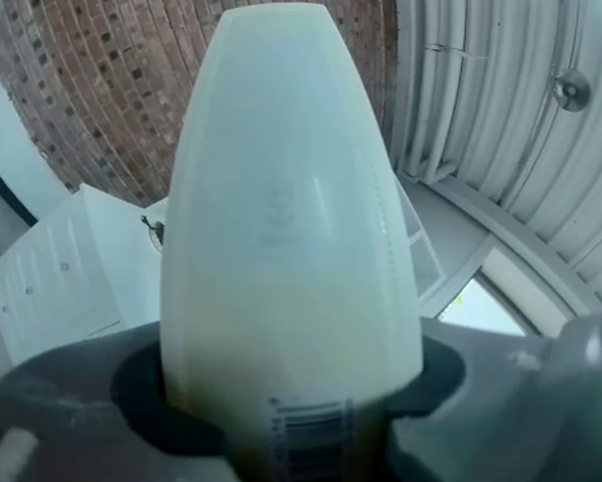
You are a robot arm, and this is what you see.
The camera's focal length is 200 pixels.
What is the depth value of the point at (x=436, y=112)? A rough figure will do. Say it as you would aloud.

one thousand thirty-one millimetres

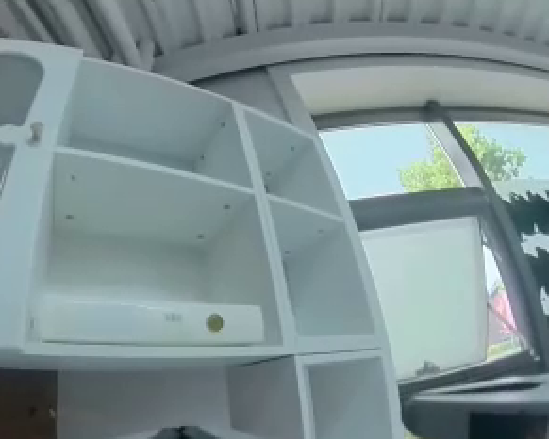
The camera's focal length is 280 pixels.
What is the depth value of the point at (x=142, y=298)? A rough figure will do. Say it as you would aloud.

five hundred forty-four millimetres

